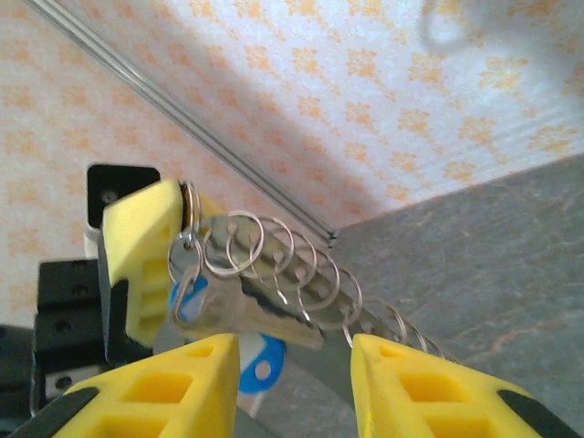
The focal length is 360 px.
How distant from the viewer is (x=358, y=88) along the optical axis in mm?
572

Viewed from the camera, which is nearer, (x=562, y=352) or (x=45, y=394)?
(x=45, y=394)

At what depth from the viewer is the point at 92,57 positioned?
30.04 inches

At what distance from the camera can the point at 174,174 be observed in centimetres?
80.6

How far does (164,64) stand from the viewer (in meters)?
0.73

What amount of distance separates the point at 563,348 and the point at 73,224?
78.0 centimetres

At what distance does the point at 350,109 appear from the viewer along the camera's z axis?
614mm

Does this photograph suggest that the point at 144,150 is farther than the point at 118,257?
Yes

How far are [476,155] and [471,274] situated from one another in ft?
0.64

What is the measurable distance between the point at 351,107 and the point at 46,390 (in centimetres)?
56.5

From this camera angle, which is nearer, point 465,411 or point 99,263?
point 465,411

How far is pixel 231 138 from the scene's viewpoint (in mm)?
840

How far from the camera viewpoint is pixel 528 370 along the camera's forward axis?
363 mm

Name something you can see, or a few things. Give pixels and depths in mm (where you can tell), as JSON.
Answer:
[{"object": "key", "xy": [265, 318]}, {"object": "table", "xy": [511, 237], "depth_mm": 483}]

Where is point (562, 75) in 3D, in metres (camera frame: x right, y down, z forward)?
(0.319, -0.168, 0.422)

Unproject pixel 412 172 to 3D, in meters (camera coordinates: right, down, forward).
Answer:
(0.218, -0.080, 0.663)

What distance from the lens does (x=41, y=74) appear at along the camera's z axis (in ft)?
2.32

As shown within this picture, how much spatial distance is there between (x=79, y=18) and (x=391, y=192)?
74.1cm
